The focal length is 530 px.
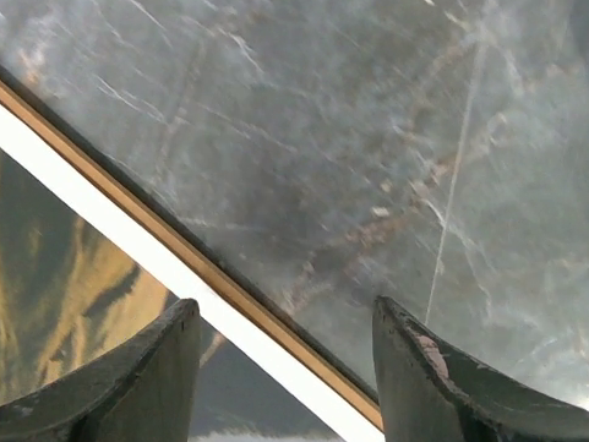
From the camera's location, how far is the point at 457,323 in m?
0.145

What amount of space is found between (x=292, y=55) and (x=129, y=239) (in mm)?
74

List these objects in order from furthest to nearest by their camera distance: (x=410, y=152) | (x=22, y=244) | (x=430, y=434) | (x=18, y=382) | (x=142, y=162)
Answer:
(x=18, y=382)
(x=22, y=244)
(x=142, y=162)
(x=410, y=152)
(x=430, y=434)

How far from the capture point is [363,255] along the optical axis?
0.475 ft

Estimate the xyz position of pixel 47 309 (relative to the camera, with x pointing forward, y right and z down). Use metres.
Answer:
(0.185, -0.088, 0.031)

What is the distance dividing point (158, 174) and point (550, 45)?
10.4cm

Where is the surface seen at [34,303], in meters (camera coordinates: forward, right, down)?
(0.185, -0.092, 0.029)

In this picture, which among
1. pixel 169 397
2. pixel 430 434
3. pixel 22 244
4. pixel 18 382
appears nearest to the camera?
pixel 430 434

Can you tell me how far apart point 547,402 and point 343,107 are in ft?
0.263

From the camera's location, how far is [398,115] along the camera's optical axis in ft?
0.416

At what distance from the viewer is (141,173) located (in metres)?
0.155

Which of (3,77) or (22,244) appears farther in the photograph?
(22,244)

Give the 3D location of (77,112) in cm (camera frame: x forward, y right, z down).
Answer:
(15.2, -6.2, -3.1)

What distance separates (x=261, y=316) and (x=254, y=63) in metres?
0.074

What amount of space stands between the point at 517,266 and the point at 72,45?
13.1 cm

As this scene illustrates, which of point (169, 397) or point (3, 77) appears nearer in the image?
point (169, 397)

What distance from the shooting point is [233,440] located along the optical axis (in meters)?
0.185

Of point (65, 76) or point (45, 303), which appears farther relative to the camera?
point (45, 303)

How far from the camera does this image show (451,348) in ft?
0.339

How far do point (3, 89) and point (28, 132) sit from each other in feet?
0.046

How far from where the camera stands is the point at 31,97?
0.506 feet

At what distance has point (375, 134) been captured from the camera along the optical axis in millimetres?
130

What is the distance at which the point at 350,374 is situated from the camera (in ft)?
0.534
